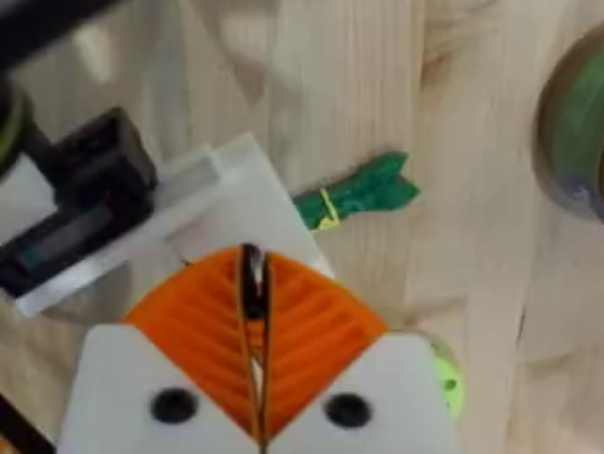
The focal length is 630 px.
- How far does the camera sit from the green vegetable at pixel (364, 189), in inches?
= 15.2
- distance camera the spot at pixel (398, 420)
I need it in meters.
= 0.140
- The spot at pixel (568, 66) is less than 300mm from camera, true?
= no
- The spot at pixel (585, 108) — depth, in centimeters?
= 36.0
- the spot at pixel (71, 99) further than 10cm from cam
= yes
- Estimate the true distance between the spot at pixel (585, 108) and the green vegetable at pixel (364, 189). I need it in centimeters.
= 12.6
